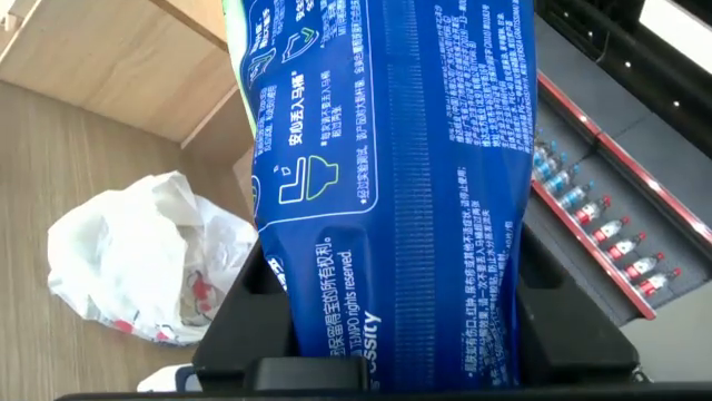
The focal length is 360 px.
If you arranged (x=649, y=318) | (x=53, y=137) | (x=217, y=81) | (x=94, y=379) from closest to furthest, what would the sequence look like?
(x=94, y=379), (x=53, y=137), (x=217, y=81), (x=649, y=318)

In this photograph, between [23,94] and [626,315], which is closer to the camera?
[23,94]

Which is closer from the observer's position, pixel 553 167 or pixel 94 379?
pixel 94 379

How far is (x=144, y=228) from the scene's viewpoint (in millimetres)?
440

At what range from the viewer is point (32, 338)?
1.294 feet

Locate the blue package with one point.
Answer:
(412, 167)

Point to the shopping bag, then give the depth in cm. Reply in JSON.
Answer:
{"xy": [145, 267], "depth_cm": 42.4}

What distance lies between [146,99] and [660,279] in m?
2.123

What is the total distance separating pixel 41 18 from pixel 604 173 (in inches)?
84.90

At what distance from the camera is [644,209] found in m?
1.736

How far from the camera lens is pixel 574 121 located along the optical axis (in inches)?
73.29

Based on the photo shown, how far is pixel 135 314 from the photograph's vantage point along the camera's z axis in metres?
0.442

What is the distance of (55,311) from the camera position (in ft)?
1.396

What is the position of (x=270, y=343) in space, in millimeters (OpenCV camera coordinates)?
(-17, 29, 72)

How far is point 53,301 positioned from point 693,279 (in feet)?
7.321

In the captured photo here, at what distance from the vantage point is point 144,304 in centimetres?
43.0

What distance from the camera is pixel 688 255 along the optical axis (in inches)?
64.48

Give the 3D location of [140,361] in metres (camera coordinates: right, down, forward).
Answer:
(-0.276, 0.210, 0.465)

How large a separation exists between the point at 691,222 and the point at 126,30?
208.5 centimetres
